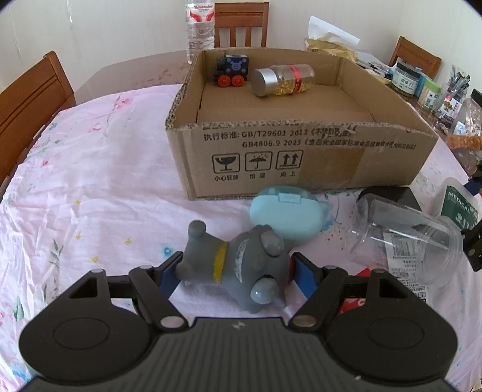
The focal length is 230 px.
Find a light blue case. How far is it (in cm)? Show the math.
Location: (286, 213)
Edge pixels: (258, 193), (318, 232)
Size in the image = sqrt((318 - 258)^2 + (232 - 193)^2) = 72 px
Real size ≈ 5.6 cm
Distance = focal length * real size / size in the image = 230 * 5.6 / 72 = 17.9 cm
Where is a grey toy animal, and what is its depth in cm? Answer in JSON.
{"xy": [238, 268], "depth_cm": 11.9}
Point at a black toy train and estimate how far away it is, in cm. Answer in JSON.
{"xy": [232, 71], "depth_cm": 29.4}
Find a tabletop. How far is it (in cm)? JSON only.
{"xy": [99, 181], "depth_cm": 20.4}
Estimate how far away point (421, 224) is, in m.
0.116
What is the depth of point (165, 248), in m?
0.166
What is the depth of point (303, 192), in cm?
17.6
